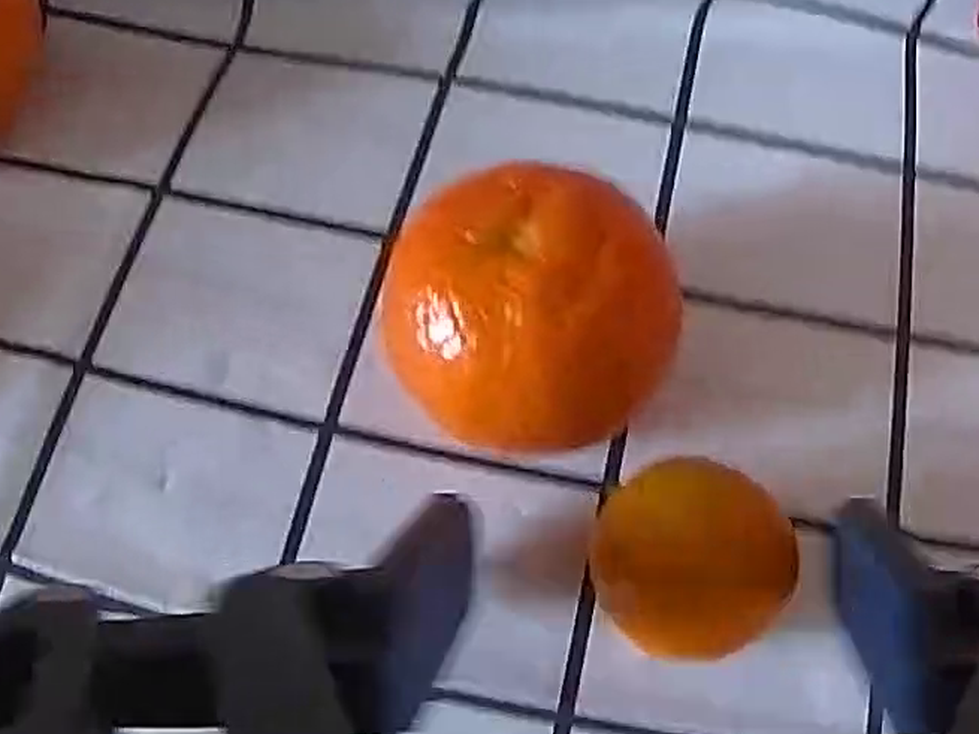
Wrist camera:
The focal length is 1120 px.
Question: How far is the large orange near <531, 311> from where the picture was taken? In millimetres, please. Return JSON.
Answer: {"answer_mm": 158}

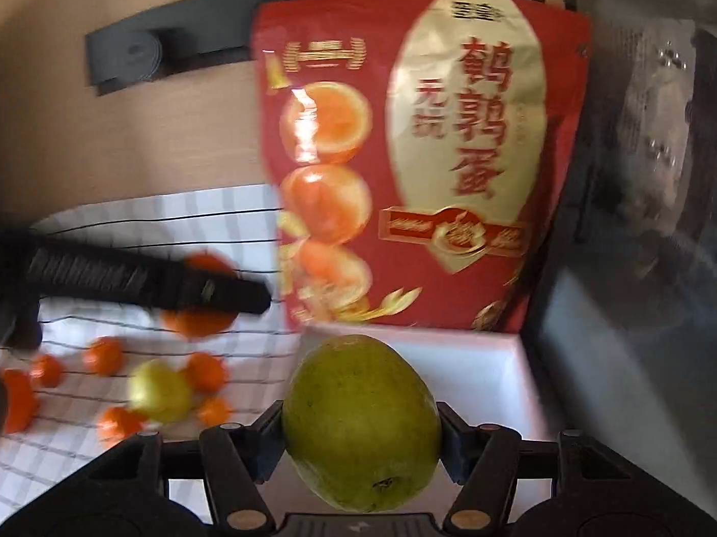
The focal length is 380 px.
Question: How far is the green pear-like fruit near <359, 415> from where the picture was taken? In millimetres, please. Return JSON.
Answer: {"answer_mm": 101}

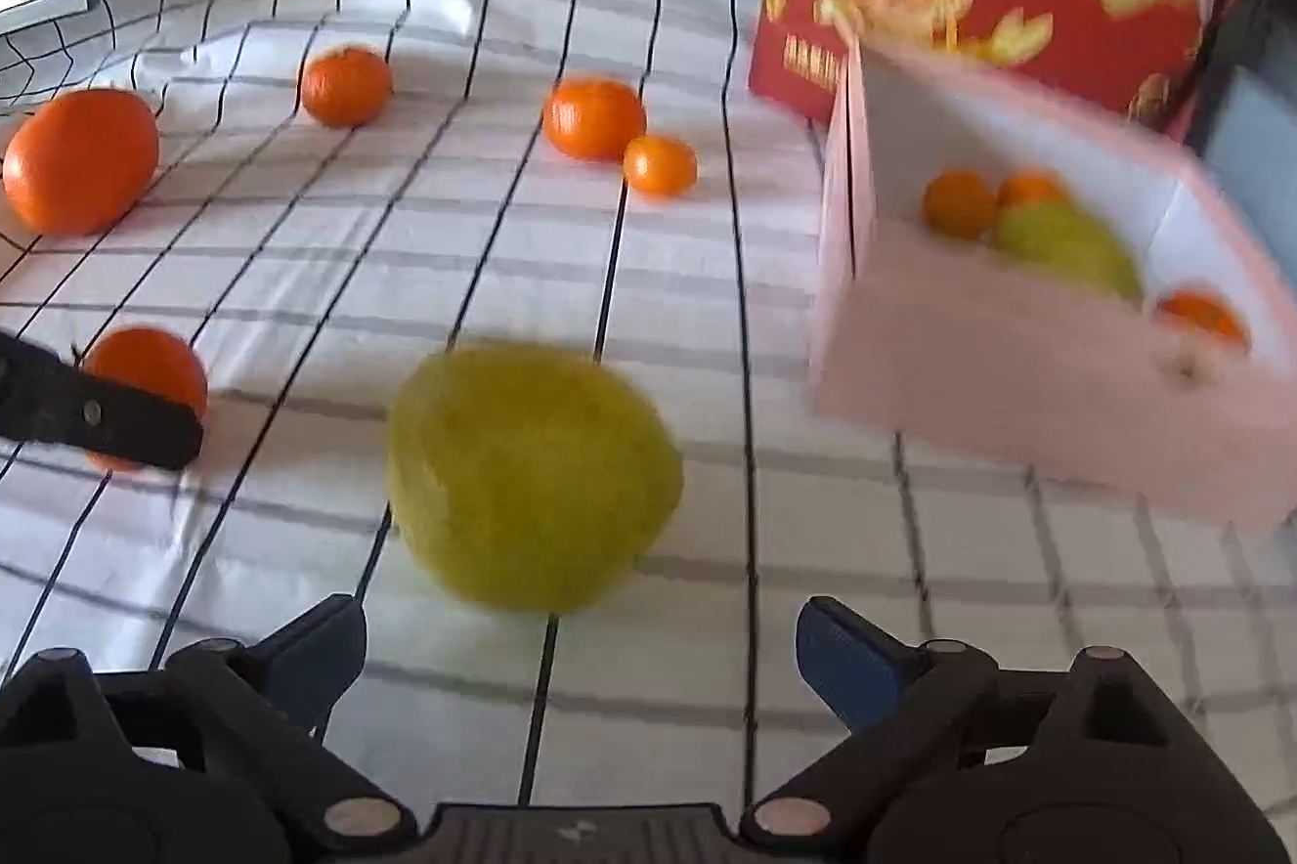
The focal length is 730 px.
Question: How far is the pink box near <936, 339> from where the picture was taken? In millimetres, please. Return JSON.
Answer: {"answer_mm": 180}

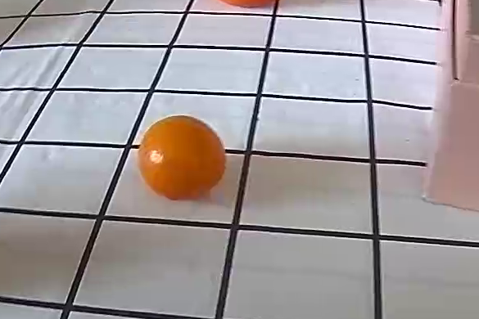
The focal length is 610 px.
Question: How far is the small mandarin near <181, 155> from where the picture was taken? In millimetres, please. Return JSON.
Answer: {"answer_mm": 202}

